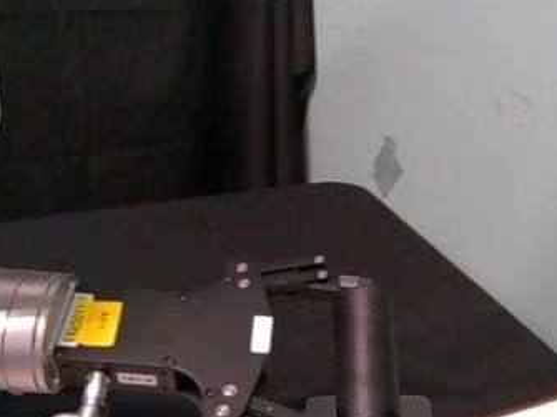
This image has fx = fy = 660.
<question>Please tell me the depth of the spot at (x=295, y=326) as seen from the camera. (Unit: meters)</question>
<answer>0.544 m.</answer>
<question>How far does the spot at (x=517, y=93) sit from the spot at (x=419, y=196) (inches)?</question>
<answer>7.7 in.</answer>
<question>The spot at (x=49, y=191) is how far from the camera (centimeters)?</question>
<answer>87.6 cm.</answer>
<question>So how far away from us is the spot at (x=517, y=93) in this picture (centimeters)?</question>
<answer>52.1 cm.</answer>
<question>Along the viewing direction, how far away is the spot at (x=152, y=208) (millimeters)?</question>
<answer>763 mm.</answer>
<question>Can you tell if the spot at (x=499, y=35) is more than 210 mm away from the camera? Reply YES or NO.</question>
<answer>YES.</answer>
